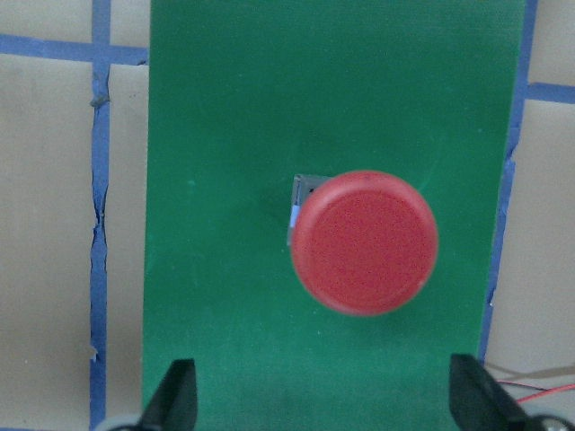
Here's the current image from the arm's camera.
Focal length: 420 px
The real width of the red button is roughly 0.043 meters.
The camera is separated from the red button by 0.122 meters.
